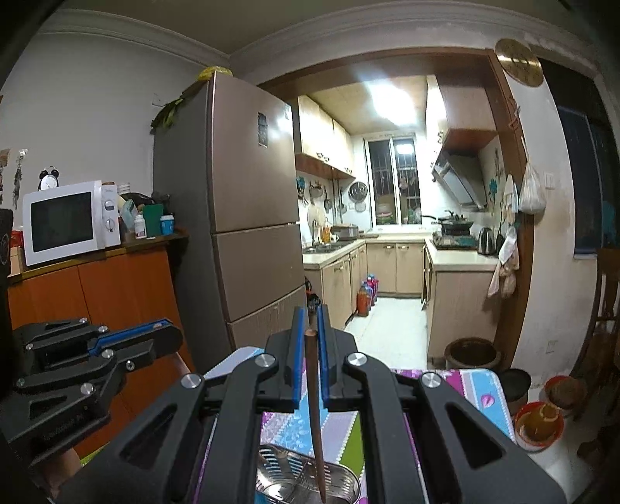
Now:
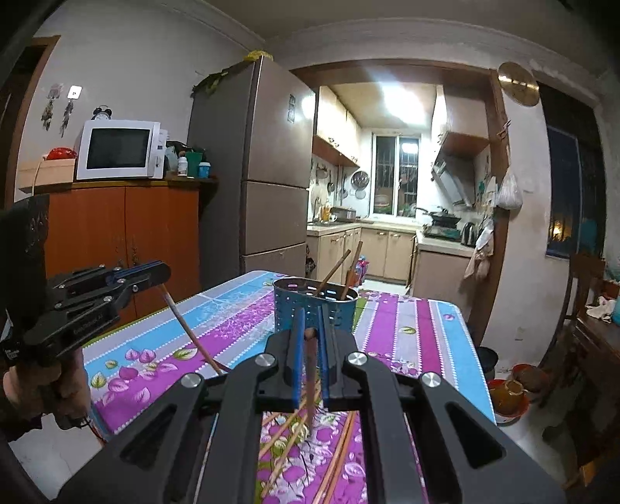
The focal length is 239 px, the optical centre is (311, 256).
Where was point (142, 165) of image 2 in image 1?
[90, 237]
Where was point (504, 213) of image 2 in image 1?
[528, 218]
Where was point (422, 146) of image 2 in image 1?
[418, 145]
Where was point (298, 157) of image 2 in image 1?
[278, 187]
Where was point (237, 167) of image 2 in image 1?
[204, 216]
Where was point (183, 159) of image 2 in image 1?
[139, 217]
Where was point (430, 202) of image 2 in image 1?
[436, 207]
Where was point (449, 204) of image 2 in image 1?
[456, 205]
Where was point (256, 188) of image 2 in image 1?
[228, 240]
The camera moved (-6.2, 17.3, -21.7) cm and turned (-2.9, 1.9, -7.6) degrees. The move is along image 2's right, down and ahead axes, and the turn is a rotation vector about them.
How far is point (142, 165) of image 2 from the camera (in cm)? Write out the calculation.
In image 1: (90, 237)
Lens distortion: too large to triangulate
Estimated depth ≈ 71.5 cm
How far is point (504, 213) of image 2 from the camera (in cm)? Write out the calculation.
In image 1: (528, 218)
Lens distortion: too large to triangulate
Estimated depth ≈ 108.6 cm
